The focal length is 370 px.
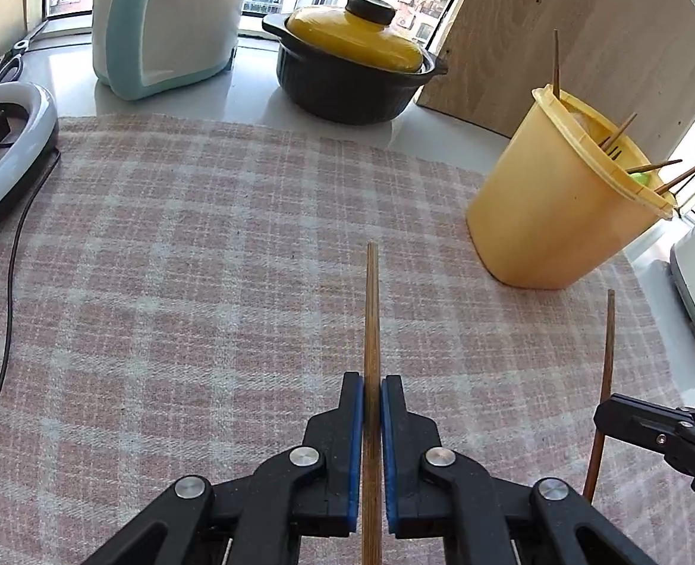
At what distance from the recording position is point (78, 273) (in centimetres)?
18.2

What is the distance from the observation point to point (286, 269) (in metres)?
0.231

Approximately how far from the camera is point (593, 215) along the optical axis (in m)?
0.201

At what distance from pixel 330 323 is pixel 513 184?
167 mm

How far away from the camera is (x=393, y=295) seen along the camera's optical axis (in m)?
0.246

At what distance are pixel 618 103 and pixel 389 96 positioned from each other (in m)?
0.421

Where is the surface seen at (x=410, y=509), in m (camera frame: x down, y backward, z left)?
(0.045, -0.063, -0.012)

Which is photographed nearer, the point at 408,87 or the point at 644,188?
the point at 644,188

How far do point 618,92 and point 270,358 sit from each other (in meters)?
0.615

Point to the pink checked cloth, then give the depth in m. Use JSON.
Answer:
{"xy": [176, 250], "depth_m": 0.213}

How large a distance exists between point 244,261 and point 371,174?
146 millimetres

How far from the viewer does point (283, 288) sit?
223 millimetres

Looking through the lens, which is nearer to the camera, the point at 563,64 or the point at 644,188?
the point at 644,188

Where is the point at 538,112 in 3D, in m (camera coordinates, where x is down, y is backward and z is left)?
(-0.120, -0.211, -0.131)

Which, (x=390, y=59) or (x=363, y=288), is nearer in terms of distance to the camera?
(x=363, y=288)

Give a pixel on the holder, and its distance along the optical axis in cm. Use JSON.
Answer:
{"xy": [557, 209], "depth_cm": 21.5}

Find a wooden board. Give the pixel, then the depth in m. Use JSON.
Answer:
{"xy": [593, 30], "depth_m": 0.329}

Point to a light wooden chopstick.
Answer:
[371, 310]

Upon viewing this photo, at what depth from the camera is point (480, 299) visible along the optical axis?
0.885ft

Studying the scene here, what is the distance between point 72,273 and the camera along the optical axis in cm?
18.0

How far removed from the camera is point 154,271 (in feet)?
0.660
